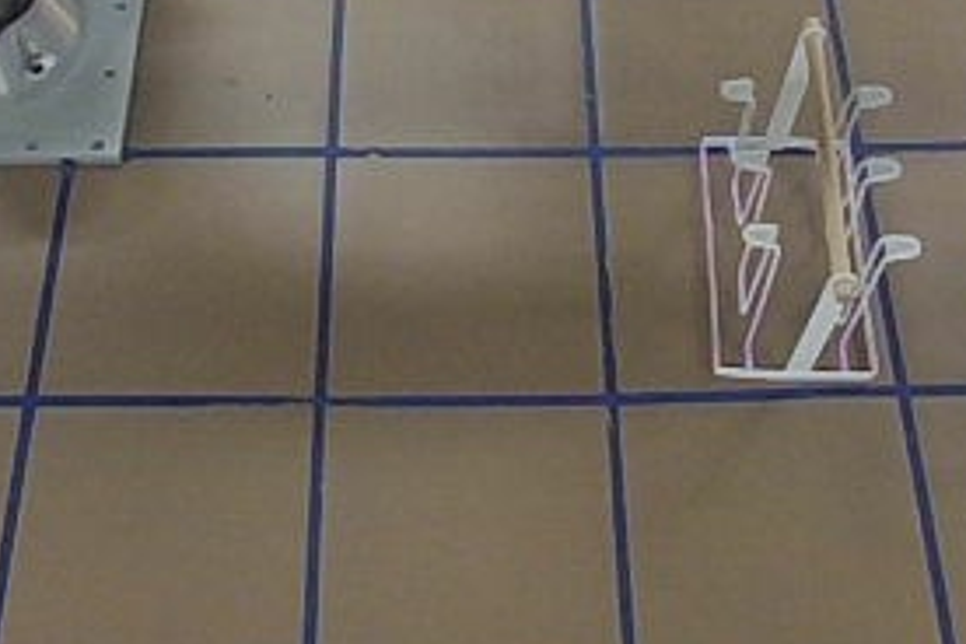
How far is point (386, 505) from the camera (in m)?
1.020
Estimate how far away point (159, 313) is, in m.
1.105
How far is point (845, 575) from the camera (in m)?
0.989
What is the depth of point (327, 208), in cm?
115.2
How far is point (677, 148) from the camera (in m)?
1.181
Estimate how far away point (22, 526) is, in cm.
101.3
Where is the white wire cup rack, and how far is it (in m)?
(796, 260), 1.118 m
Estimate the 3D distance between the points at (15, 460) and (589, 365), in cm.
47.2
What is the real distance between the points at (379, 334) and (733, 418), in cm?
30.0
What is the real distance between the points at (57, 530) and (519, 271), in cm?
43.1
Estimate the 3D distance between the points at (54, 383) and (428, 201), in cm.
35.4
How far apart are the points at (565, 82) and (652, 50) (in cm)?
9.2
